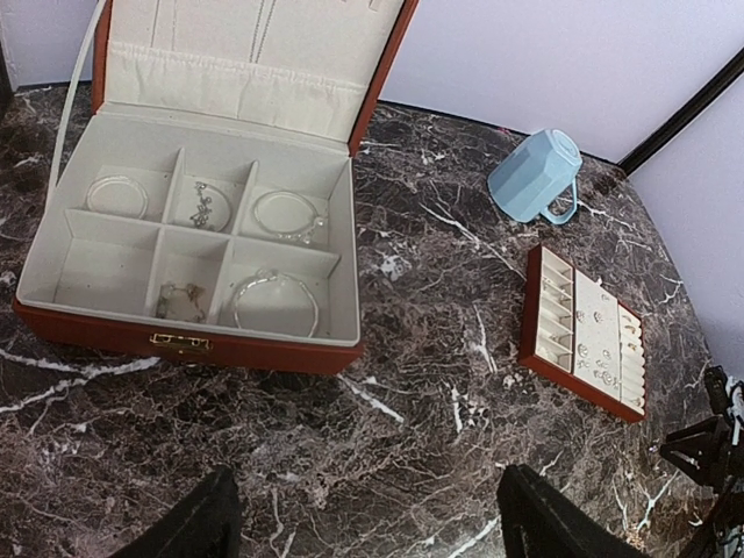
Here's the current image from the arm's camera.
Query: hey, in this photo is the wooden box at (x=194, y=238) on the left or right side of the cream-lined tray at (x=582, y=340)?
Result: left
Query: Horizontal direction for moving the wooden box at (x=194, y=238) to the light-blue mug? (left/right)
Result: right
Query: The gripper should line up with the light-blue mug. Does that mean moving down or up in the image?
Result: up
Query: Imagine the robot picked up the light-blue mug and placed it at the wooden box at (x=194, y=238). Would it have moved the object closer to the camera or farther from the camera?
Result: closer
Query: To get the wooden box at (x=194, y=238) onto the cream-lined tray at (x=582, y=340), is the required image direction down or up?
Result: down
